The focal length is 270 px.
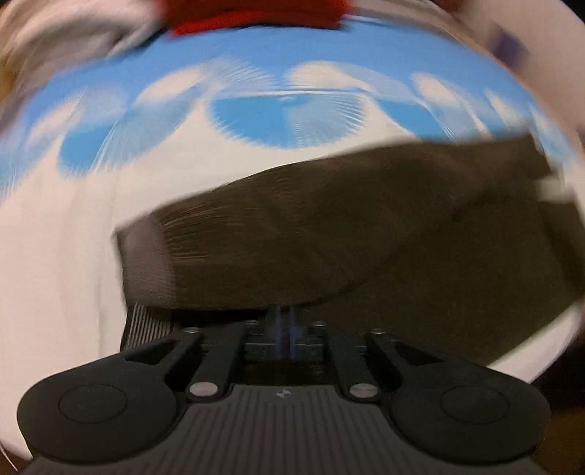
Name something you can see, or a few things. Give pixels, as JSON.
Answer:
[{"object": "pants", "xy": [329, 234]}]

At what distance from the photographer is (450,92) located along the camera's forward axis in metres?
0.515

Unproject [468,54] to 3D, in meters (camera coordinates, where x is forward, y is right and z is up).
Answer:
(0.770, 0.794, 0.821)

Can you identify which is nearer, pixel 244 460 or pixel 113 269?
pixel 244 460

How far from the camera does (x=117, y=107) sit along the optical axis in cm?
38.0

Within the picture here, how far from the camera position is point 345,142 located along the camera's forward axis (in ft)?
1.206

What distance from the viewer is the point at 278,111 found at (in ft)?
1.275

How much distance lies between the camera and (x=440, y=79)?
549 millimetres

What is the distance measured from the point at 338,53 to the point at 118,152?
539 millimetres

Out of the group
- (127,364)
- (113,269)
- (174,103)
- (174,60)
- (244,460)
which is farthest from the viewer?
(174,60)

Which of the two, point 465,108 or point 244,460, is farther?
point 465,108

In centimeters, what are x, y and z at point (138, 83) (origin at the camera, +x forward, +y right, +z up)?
(42.4, -30.2, 32.5)

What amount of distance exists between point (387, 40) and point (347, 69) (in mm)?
365

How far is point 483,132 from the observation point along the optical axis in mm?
448

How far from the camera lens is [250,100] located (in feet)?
1.310

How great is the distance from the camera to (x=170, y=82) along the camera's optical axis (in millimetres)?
421

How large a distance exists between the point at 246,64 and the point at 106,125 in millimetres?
301

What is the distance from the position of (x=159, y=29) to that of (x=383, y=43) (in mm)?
670
